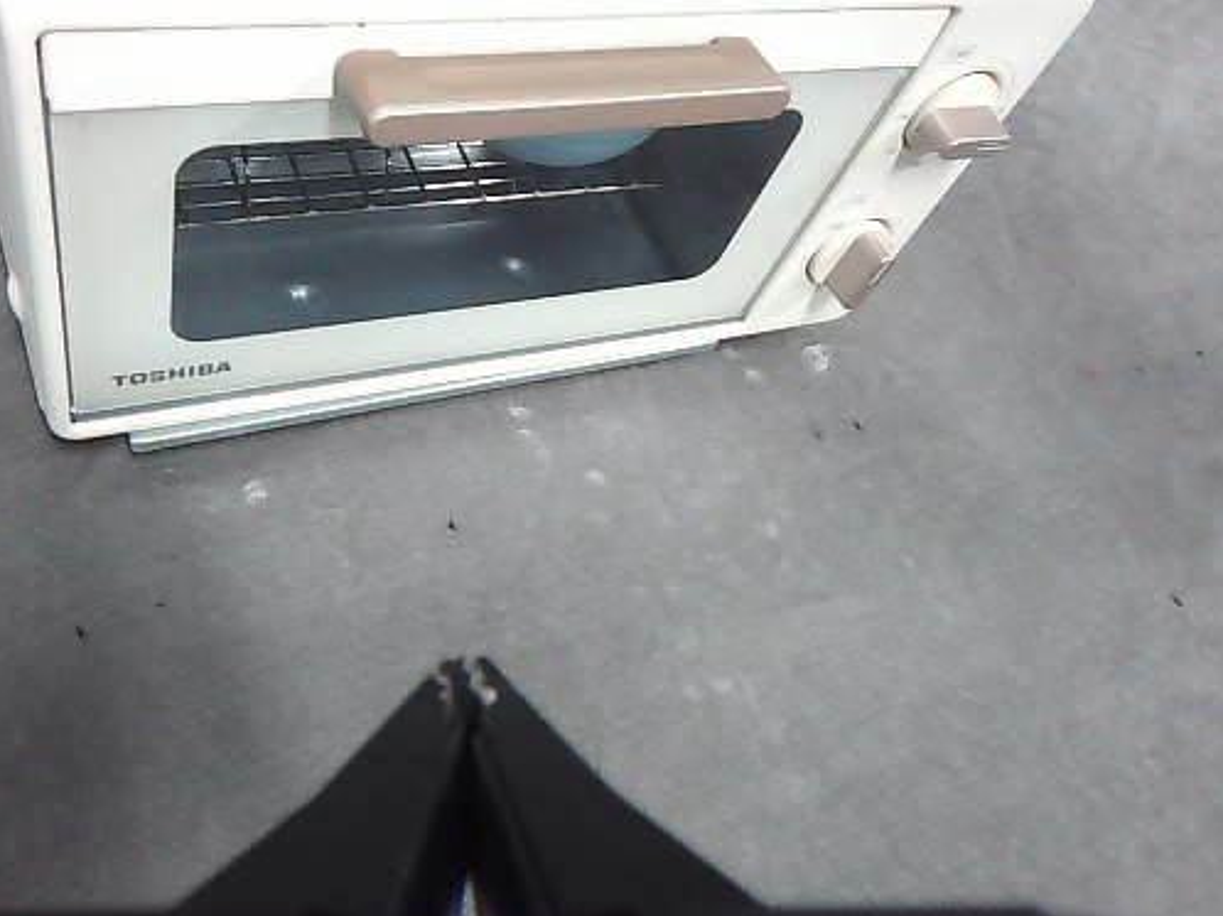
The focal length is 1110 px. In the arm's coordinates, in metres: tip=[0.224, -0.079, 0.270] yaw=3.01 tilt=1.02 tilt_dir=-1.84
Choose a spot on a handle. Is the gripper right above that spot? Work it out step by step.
Handle: at (561, 94)
Spot straight below the gripper: below the picture
Gap right in the picture ≈ 0.040 m
Gap up in the picture ≈ 0.217 m
Picture right, in the arm's axes = (cos(yaw), sin(yaw)) = (cos(3.01), sin(3.01)) = (-0.991, 0.131)
Picture up, in the arm's axes = (-sin(yaw), cos(yaw)) = (-0.131, -0.991)
Move = gap right × picture right + gap up × picture up = 0.040 × (-0.991, 0.131) + 0.217 × (-0.131, -0.991) = (-0.068, -0.210) m
New position = tip + move = (0.224, -0.079) + (-0.068, -0.210) = (0.156, -0.289) m
Length of the move = √((-0.068)² + (-0.210)²) = 0.221 m
Lined up (within 0.02 m)? 0.221 ≥ 0.02, so no
